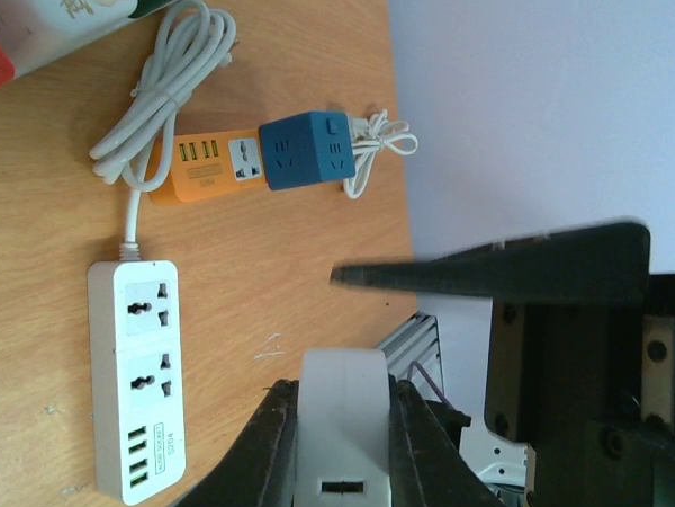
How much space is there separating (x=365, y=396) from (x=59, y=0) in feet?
0.732

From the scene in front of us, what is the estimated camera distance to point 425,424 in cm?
7.0

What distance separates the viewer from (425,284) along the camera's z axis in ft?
0.365

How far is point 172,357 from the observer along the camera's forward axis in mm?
312

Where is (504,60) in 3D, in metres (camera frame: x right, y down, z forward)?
(0.253, -0.292, 0.657)

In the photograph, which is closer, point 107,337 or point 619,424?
point 619,424

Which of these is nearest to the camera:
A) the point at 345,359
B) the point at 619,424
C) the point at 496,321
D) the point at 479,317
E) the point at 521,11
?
the point at 345,359

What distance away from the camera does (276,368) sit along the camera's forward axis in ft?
1.468

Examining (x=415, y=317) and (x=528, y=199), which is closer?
(x=528, y=199)

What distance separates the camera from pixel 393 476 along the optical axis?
0.269 feet

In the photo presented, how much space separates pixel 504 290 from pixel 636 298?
0.108 ft

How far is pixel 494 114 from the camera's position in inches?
26.79

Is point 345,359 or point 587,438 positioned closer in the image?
point 345,359

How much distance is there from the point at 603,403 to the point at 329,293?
41.3 cm

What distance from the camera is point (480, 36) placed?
0.669 metres

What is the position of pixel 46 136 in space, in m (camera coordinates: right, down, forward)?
(-0.182, -0.073, 0.273)

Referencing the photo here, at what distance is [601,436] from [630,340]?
31mm

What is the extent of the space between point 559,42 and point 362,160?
1.136ft

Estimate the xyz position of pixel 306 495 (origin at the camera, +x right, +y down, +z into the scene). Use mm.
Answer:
(-6, 47, 85)

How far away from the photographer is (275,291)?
44.8 centimetres

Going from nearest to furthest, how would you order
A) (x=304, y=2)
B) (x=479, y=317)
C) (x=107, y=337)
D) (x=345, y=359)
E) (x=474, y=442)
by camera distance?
1. (x=345, y=359)
2. (x=107, y=337)
3. (x=474, y=442)
4. (x=304, y=2)
5. (x=479, y=317)

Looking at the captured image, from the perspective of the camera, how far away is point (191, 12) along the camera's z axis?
1.142 ft

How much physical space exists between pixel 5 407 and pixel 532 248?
29.4 cm
